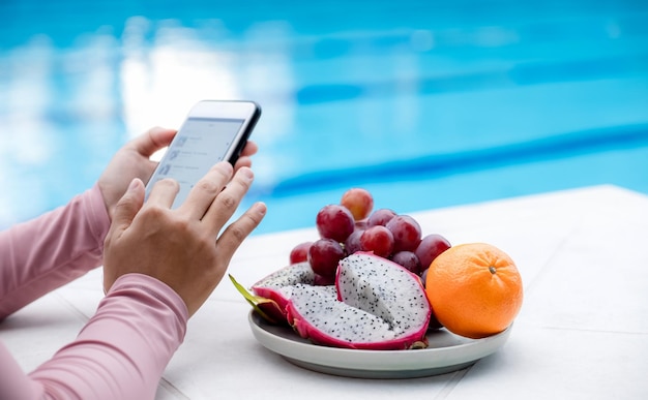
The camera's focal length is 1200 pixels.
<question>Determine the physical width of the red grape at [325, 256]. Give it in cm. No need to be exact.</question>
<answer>3</answer>
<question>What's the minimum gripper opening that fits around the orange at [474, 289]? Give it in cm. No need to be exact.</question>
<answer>8</answer>
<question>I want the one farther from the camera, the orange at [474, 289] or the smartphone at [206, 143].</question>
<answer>smartphone</answer>
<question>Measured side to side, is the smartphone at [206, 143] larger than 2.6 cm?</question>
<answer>Yes.</answer>
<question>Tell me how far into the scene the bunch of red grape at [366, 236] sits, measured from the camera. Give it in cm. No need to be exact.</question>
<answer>100</answer>
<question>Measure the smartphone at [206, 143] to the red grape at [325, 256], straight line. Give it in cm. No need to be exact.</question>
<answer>19</answer>
